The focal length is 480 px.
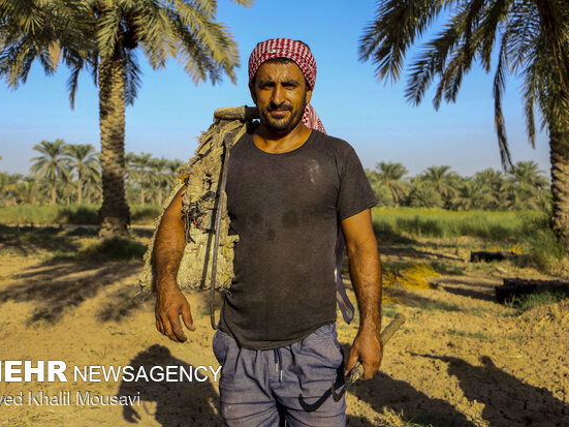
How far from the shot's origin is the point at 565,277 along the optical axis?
30.6 feet

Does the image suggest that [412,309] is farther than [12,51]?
No

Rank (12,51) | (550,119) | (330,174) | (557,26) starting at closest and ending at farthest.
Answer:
1. (330,174)
2. (557,26)
3. (550,119)
4. (12,51)

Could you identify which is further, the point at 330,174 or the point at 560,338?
the point at 560,338

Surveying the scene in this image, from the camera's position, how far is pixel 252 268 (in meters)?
1.82

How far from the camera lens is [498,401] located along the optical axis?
4.09 metres

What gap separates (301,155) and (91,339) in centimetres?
475

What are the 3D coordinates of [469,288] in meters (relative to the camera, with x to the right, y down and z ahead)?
(3.37, 1.38, 8.84)

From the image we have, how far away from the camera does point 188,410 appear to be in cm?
403

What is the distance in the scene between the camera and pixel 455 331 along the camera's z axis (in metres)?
6.08

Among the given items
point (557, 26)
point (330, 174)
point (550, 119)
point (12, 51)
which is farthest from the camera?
point (12, 51)

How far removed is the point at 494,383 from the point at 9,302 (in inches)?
248

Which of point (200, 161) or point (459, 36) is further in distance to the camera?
point (459, 36)

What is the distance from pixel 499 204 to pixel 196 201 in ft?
146

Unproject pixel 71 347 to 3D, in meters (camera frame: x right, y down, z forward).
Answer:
(-2.36, 1.49, 5.26)

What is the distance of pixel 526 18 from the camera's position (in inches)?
391

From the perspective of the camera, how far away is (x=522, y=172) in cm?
4375

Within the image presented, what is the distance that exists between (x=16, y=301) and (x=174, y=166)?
49482 mm

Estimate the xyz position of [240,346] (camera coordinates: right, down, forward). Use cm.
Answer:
(-17, 50, 181)

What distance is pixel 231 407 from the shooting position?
5.81 feet

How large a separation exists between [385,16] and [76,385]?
772cm

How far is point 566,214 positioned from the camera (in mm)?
10232

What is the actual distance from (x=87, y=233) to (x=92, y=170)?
2909 centimetres
